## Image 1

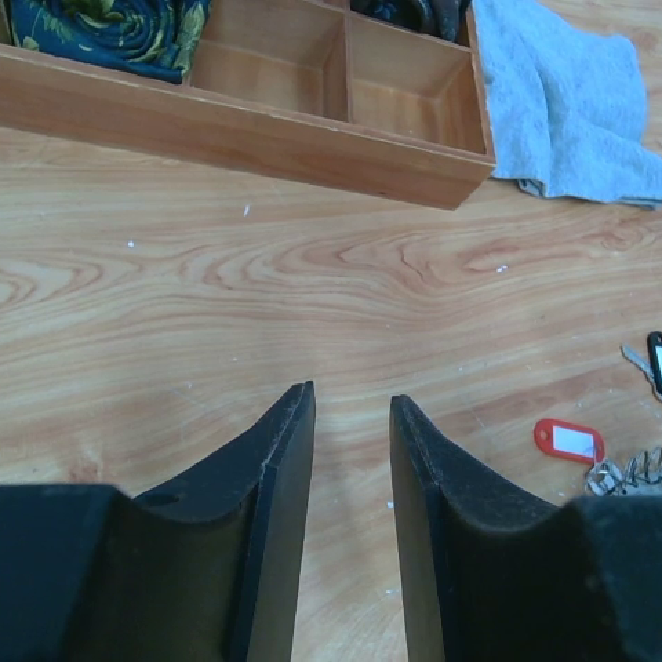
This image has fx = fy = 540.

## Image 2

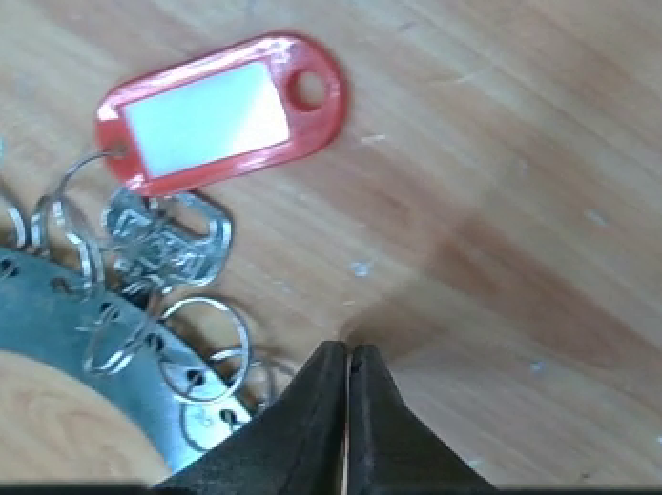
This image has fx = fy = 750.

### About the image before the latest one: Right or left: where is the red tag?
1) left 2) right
2) right

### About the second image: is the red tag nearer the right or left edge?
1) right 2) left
2) left

